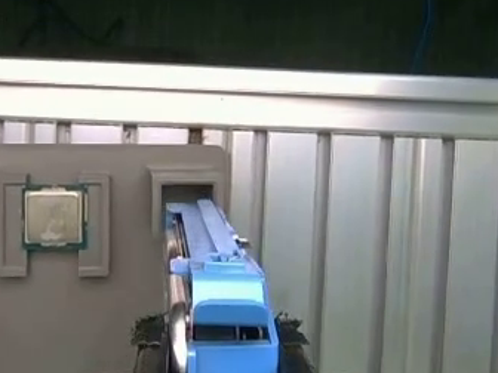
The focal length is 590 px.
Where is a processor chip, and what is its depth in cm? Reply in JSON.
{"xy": [52, 227], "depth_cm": 33.5}
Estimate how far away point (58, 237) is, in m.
0.335
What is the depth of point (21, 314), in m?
0.347
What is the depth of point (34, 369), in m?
0.349
